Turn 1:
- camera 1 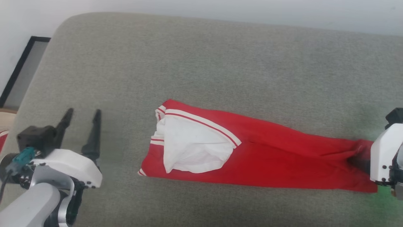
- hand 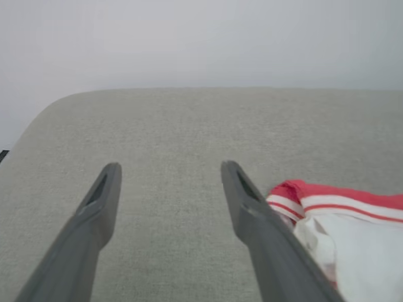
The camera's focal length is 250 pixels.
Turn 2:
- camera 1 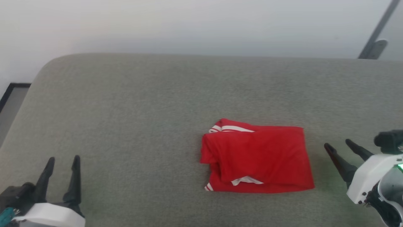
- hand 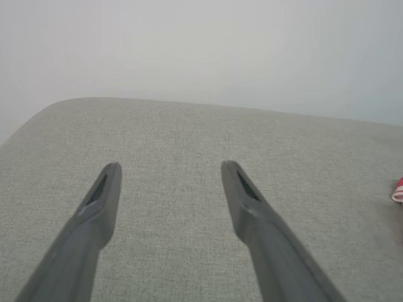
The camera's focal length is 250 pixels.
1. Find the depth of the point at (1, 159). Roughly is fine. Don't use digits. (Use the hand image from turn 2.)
Three hundred three millimetres.
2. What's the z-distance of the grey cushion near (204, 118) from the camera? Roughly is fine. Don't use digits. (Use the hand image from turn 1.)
Three hundred sixty-nine millimetres.
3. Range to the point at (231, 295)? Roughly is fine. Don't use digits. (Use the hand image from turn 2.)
Two hundred five millimetres.
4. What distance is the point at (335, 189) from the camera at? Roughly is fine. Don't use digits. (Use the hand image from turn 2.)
Three hundred five millimetres.
